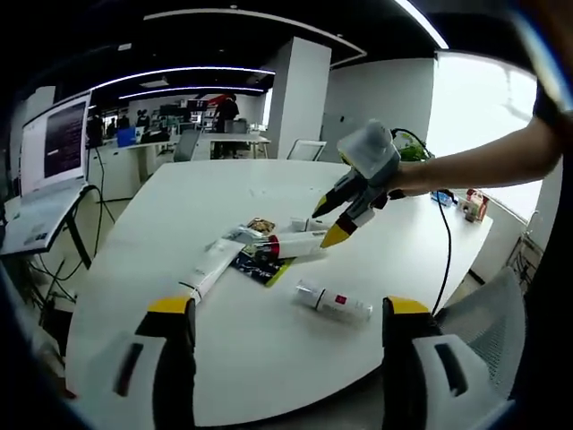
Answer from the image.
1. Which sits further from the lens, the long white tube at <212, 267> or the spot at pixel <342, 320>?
Looks like the long white tube at <212, 267>.
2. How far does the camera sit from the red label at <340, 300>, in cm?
It's about 24.8 cm away.
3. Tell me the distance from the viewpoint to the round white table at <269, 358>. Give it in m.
The depth is 0.184 m.
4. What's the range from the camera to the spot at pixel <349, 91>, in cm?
297.9 cm or so.
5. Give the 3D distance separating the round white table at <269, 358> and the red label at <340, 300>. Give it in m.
approx 0.130 m
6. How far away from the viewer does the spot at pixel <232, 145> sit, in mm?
Its depth is about 3227 mm.
